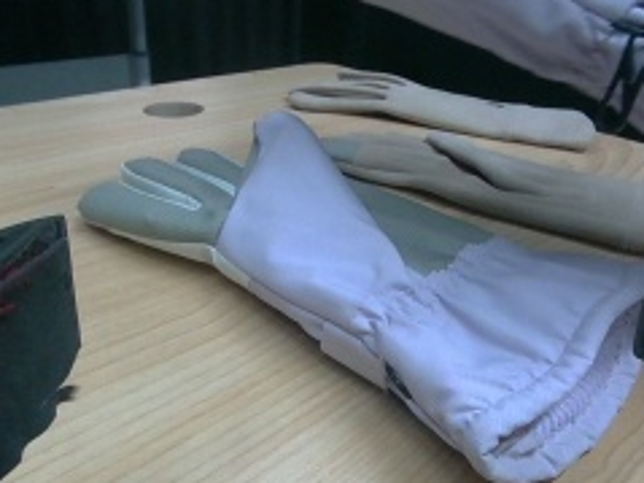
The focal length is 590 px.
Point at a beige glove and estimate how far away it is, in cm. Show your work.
Pixel: (362, 93)
Opposite edges: (307, 86), (595, 129)
Span in the image = √((595 - 307)² + (129 - 86)²) = 291 px
Real span ≈ 23.7 cm
Distance from the camera = focal length × real span / span in the image = 590 × 23.7 / 291 = 48.1 cm
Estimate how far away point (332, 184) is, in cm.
24.1
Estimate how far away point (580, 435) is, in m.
0.169
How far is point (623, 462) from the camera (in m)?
0.171
